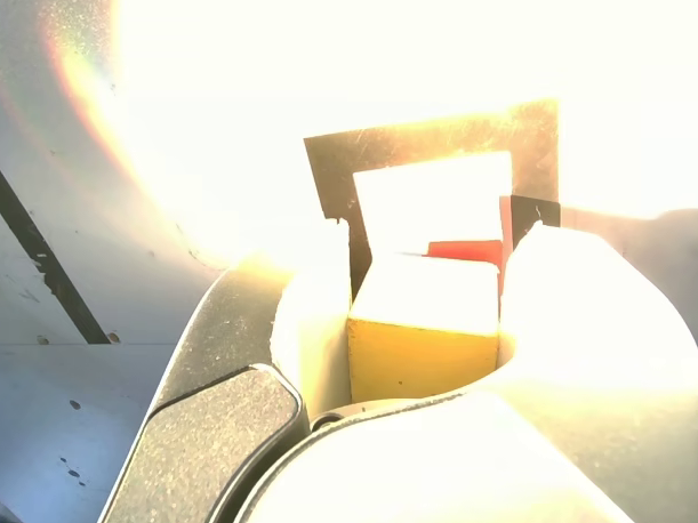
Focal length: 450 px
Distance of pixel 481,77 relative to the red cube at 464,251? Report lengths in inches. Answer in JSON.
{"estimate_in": 2.8}

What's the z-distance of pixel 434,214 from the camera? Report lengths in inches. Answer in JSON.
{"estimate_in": 7.4}

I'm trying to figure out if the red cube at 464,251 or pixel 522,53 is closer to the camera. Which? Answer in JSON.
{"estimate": "pixel 522,53"}

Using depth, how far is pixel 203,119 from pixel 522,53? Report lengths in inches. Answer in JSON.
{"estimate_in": 5.0}

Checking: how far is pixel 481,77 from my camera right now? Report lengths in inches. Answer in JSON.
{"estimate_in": 6.2}

